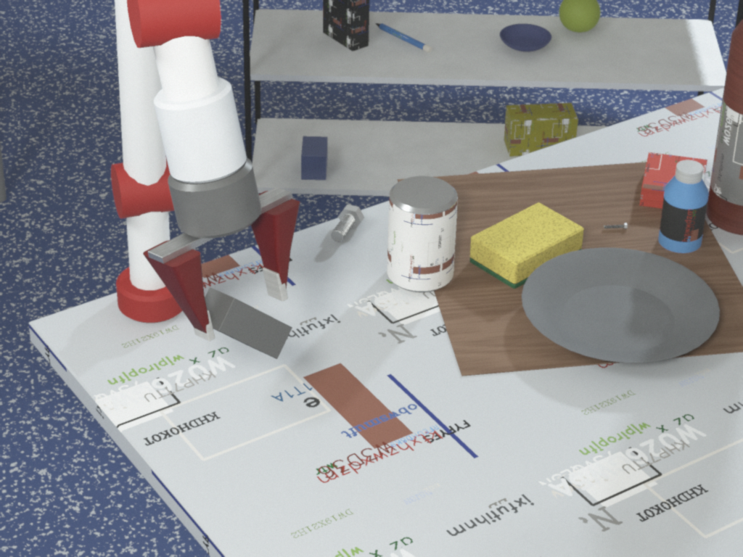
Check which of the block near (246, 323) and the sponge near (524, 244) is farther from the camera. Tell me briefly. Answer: I think the sponge.
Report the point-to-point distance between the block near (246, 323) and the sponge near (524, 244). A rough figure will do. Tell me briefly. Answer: That's roughly 0.6 m.
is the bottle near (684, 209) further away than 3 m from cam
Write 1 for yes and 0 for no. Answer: 0
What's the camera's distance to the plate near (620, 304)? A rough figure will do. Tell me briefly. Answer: 2.1 m, roughly.
